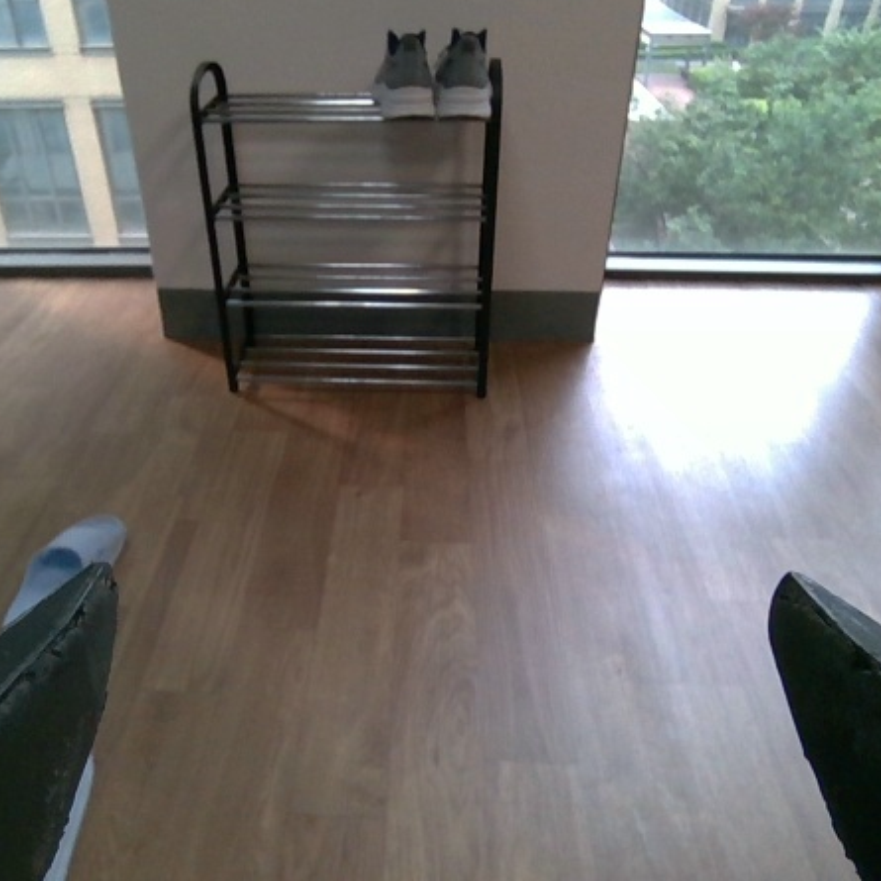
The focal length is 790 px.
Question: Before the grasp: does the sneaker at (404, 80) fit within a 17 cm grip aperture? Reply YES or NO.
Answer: YES

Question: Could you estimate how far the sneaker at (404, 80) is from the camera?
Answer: 1211 mm, roughly.

